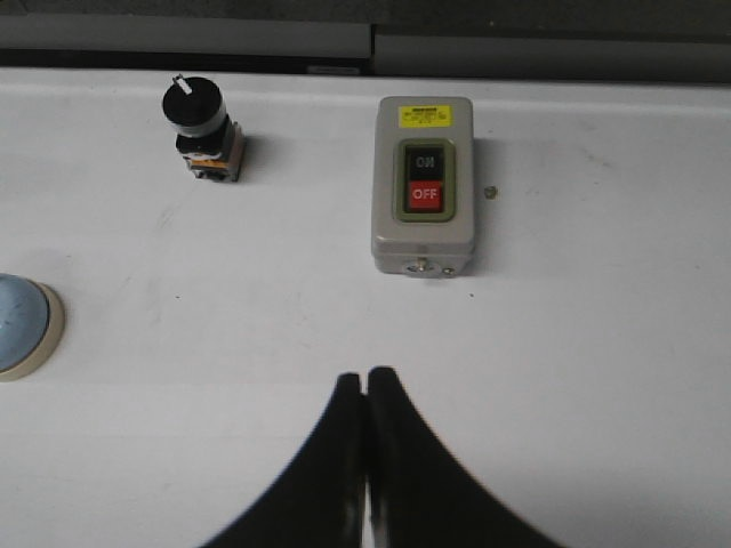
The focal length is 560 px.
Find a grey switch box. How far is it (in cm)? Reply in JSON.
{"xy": [423, 222], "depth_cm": 31.1}
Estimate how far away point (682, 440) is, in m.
0.31
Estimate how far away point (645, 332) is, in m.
0.33
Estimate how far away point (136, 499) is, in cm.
30.7
